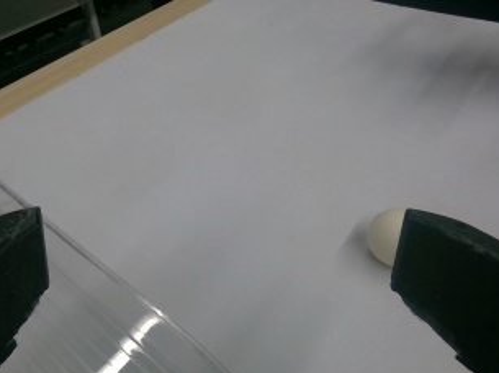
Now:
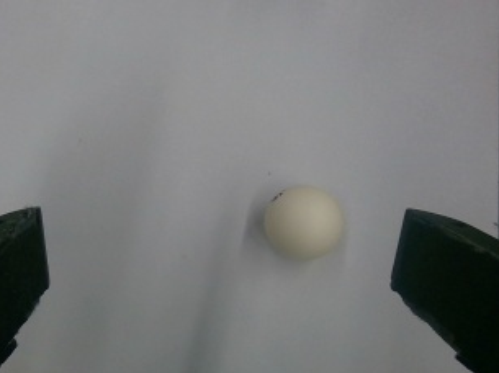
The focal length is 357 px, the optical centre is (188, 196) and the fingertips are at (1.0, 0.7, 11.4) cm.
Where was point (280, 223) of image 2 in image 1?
[379, 236]
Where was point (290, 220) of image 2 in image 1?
[387, 232]
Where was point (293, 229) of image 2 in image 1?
[389, 239]
